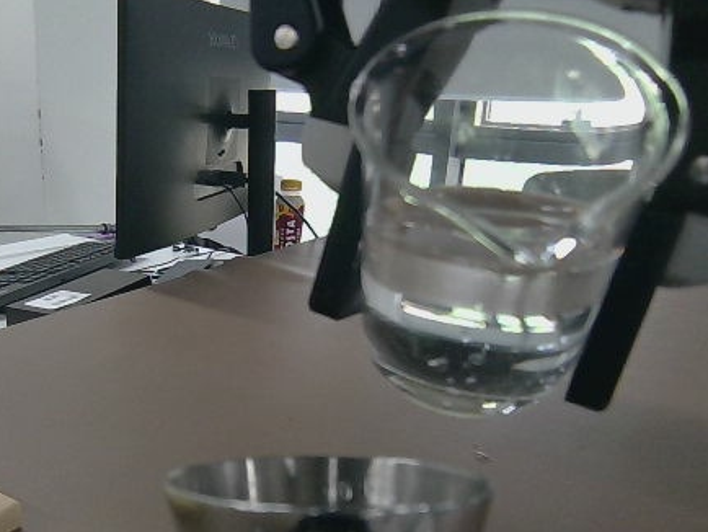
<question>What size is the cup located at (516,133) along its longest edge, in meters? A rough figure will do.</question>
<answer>0.07 m</answer>
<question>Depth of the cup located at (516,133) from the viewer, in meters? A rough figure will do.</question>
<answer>0.12 m</answer>
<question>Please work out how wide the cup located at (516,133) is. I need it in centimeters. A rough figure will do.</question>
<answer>5 cm</answer>
